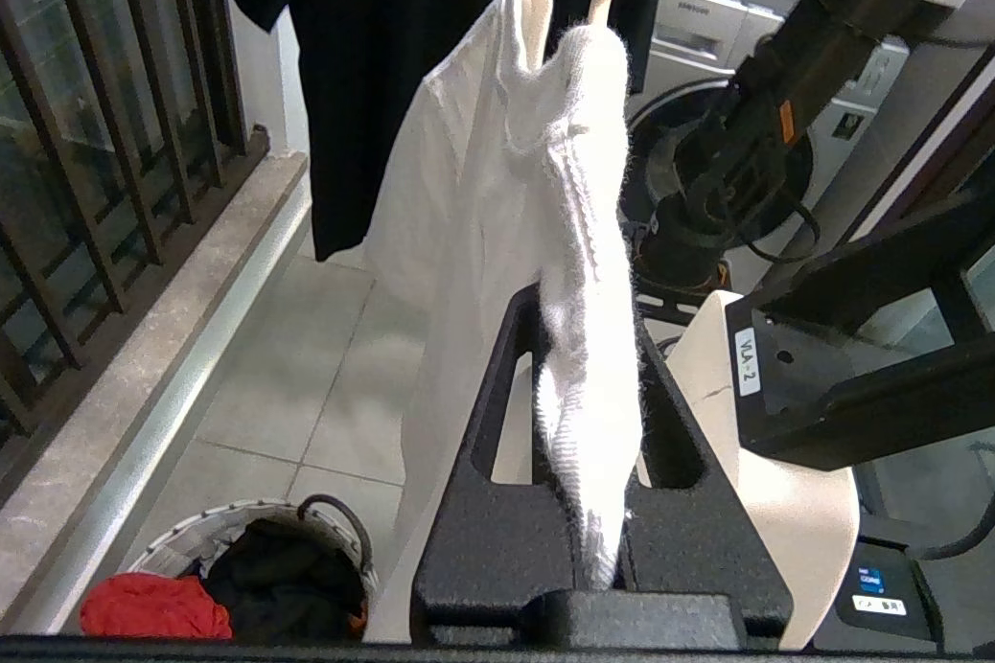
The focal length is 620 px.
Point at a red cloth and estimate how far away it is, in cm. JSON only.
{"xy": [143, 604], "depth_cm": 76.4}
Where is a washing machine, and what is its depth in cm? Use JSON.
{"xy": [723, 12], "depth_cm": 123.4}
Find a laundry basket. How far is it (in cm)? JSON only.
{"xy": [198, 539], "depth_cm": 89.1}
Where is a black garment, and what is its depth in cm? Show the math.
Position in the image: (284, 582)
Opposite edges: (219, 557), (349, 629)
Size in pixels = √((349 − 219)² + (629 − 557)²) = 149 px
Actual size ≈ 21.4 cm
Depth = focal length × actual size / size in pixels = 620 × 21.4 / 149 = 89.0 cm
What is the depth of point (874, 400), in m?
0.25
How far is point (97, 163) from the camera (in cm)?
100.6
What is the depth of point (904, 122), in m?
1.34
